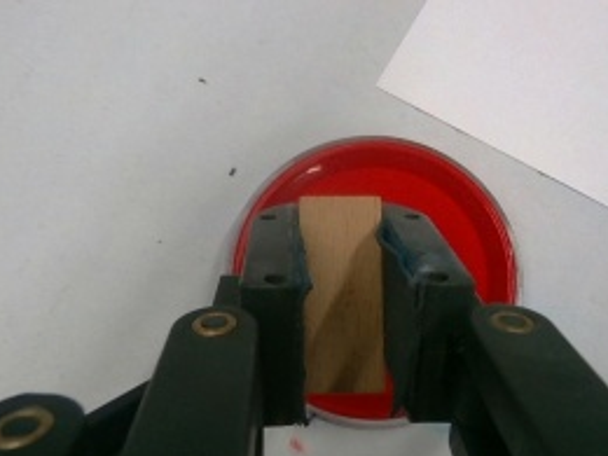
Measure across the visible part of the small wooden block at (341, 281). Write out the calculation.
Actual span ≈ 3.9 cm
Opposite edges: (339, 196), (344, 390)
Apparent span = √((344 − 339)² + (390 − 196)²) = 194 px
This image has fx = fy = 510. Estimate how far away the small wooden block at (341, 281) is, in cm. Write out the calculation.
Distance from the camera = focal length × actual span / apparent span = 510 × 3.9 / 194 = 10.3 cm
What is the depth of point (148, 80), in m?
0.163
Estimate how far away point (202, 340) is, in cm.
7.4
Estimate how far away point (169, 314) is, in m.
0.152
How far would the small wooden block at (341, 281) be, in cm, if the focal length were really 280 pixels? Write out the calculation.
Distance from the camera = focal length × actual span / apparent span = 280 × 3.9 / 194 = 5.6 cm
